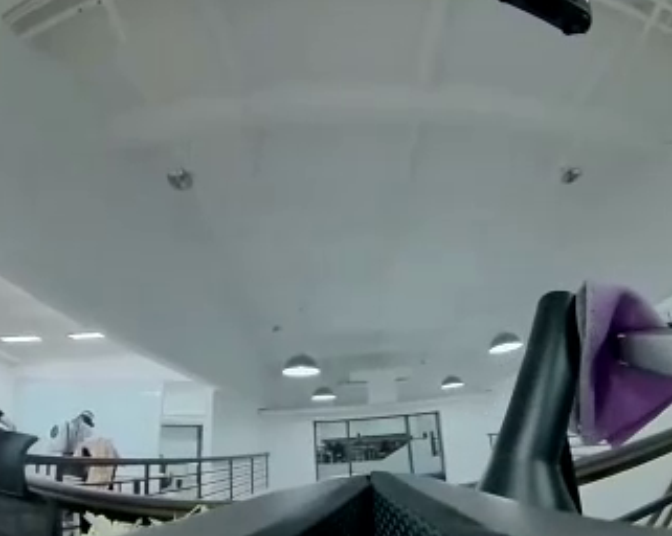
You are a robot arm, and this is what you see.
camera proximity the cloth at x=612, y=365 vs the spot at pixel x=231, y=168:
cloth at x=612, y=365
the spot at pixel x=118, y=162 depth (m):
2.67
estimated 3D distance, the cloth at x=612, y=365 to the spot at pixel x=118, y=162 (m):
3.51
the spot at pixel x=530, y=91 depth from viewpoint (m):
2.26
